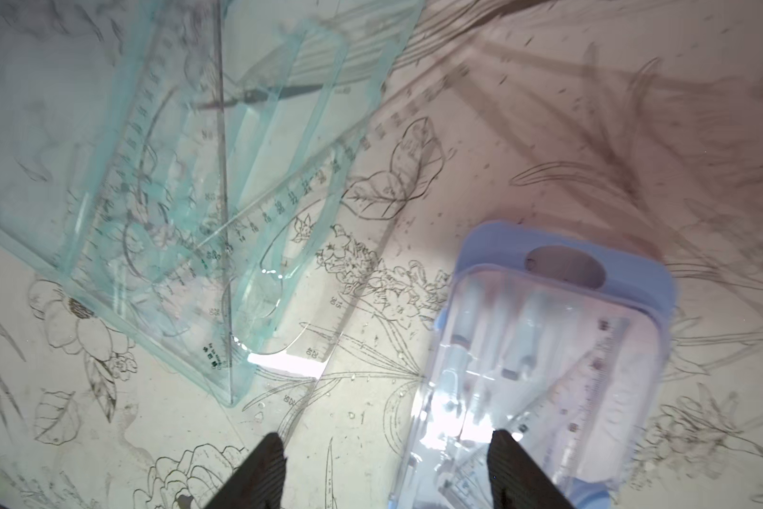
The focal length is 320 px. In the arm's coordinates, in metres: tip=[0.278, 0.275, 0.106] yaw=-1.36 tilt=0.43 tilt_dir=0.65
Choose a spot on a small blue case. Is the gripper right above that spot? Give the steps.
Small blue case: pixel (555, 374)
Spot straight below the gripper: (419, 346)
Offset right in the image ≈ 0.072 m
Offset up in the image ≈ -0.005 m
Image right, in the arm's axes = (cos(yaw), sin(yaw)) = (cos(-1.36), sin(-1.36)) = (0.209, -0.978)
Image up, in the arm's axes = (-sin(yaw), cos(yaw)) = (0.978, 0.209)
Move = offset right × image right + offset up × image up = 0.072 × (0.209, -0.978) + (-0.005) × (0.978, 0.209) = (0.010, -0.071) m
Goal = tip + move = (0.278, 0.275) + (0.010, -0.071) = (0.288, 0.204) m
Length of the move = √(0.010² + (-0.071)²) = 0.072 m
Lined up (within 0.02 m)? 0.072 ≥ 0.02, so no
